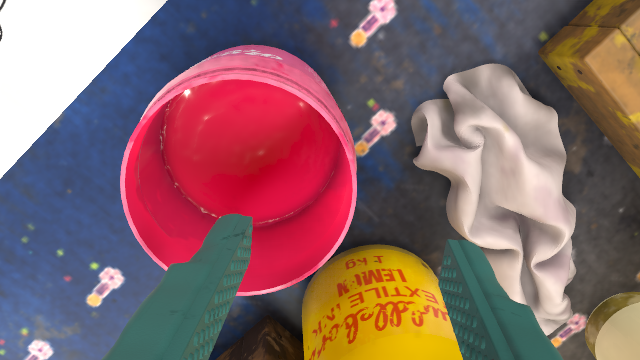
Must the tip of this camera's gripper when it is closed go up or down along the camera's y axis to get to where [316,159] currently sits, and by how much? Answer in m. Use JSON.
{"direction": "up", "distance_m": 0.035}

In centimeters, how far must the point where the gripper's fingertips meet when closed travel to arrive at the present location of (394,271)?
15.8

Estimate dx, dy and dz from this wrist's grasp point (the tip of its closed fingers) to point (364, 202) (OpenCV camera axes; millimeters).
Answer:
(22, -8, 182)

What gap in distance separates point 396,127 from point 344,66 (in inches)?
2.10

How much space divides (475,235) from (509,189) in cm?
3.8

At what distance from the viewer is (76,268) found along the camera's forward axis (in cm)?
34.9

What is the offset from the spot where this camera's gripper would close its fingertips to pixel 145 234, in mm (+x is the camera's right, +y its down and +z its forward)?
(-83, 0, 47)

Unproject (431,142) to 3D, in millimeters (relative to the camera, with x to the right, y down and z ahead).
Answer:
(70, -23, 314)

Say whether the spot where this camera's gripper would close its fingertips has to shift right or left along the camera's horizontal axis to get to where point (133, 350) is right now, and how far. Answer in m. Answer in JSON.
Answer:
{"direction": "left", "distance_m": 0.044}

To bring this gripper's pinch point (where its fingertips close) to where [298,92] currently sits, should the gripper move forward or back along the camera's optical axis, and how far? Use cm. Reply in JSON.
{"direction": "forward", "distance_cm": 2.8}

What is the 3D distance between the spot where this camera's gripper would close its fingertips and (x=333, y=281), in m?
0.16

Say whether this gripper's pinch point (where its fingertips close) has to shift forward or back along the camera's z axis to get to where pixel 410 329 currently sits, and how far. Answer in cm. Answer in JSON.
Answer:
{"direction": "forward", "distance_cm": 9.1}

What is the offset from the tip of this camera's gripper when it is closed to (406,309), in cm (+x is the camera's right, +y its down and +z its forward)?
(3.9, 4.8, 10.8)

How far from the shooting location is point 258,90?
275mm

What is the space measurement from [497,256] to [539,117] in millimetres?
98

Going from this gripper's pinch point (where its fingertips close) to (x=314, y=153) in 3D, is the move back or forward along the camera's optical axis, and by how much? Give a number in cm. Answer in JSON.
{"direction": "forward", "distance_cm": 12.5}

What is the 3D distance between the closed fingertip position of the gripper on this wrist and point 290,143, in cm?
13.2

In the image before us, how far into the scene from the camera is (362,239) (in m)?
0.36

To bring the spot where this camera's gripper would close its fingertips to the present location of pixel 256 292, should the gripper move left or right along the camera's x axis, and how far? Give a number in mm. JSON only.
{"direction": "left", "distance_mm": 37}

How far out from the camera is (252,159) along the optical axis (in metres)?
0.29
